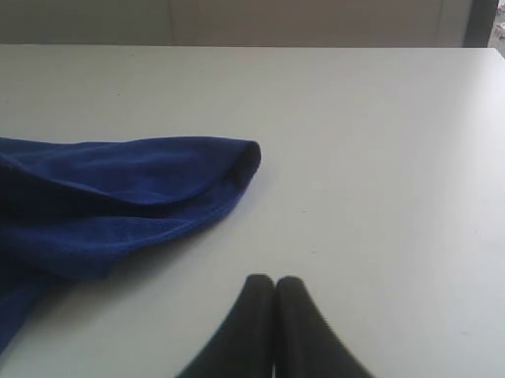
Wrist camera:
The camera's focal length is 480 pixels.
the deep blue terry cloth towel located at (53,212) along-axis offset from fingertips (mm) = 229
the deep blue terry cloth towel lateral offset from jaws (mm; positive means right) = -158
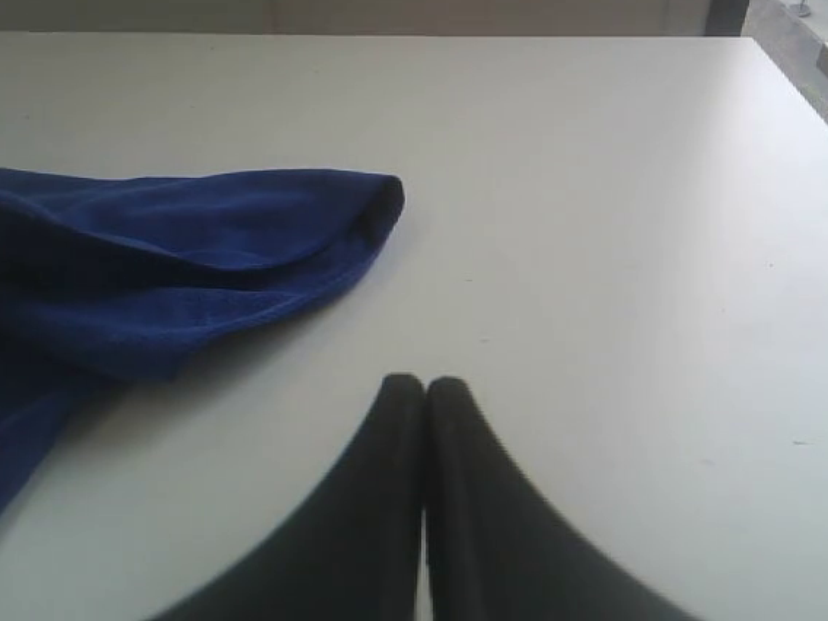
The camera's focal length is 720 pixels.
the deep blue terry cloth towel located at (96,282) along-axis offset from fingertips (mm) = 228
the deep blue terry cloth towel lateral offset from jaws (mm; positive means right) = -158
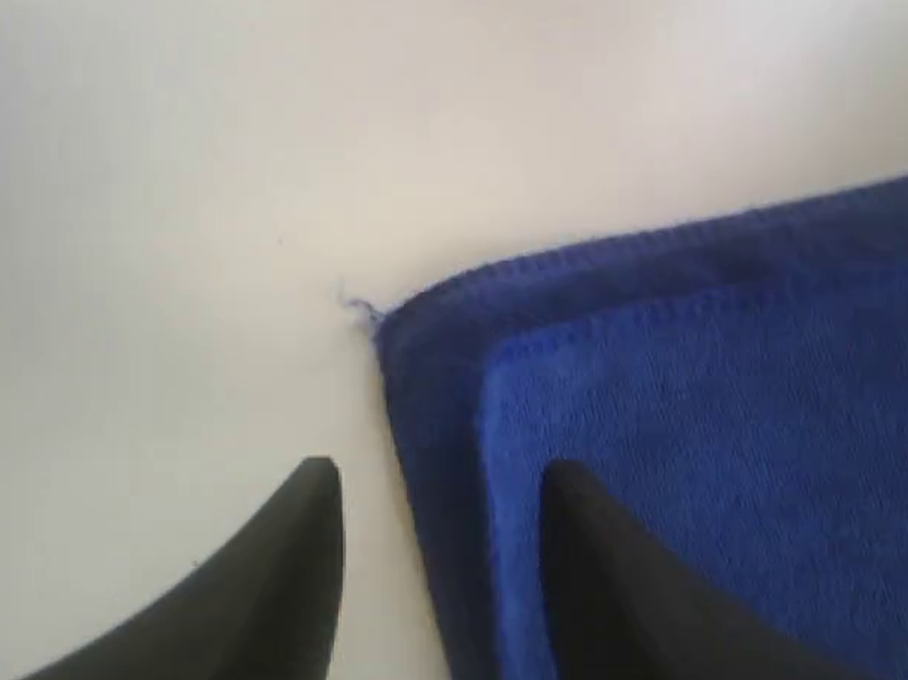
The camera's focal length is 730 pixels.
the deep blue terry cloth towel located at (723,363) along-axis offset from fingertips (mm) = 77
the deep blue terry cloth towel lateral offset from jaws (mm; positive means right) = 77
